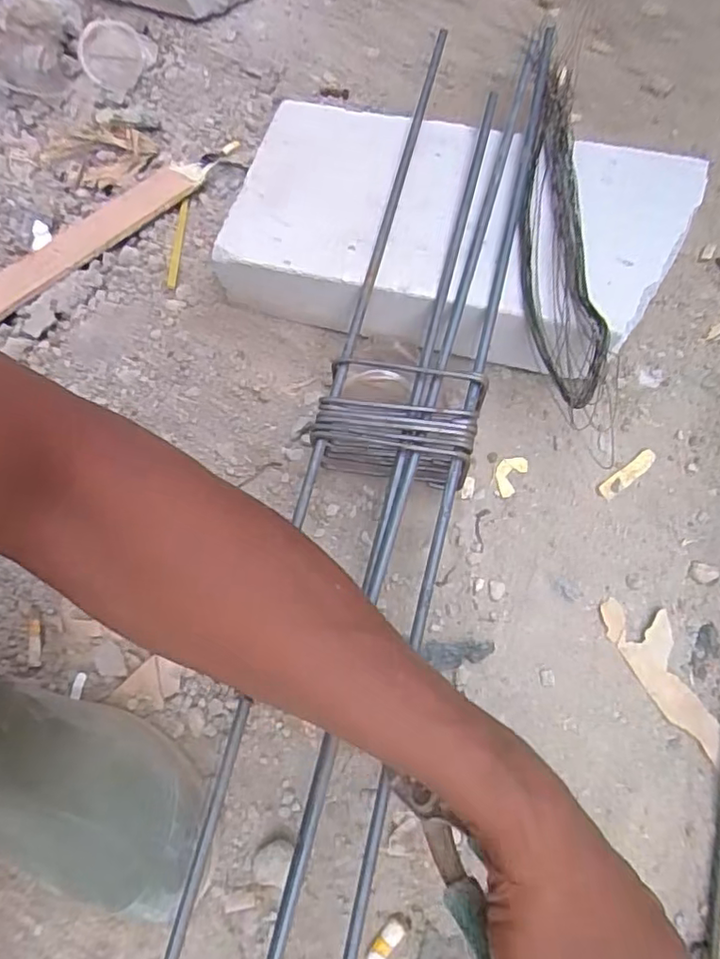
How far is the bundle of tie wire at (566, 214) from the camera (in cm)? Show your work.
Edges: (545, 81), (591, 402)
Real span ≈ 26.1 cm
Span in pixels = √((591 - 545)² + (402 - 81)²) = 324 px
Focal length ≈ 590 px
Distance = focal length · real span / span in pixels = 590 · 26.1 / 324 = 47.5 cm
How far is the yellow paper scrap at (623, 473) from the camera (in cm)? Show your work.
Edges: (600, 496), (655, 453)
Real span ≈ 6.0 cm
Span in pixels = √((655 - 600)² + (496 - 453)²) = 70 px
Distance = focal length · real span / span in pixels = 590 · 6.0 / 70 = 50.6 cm
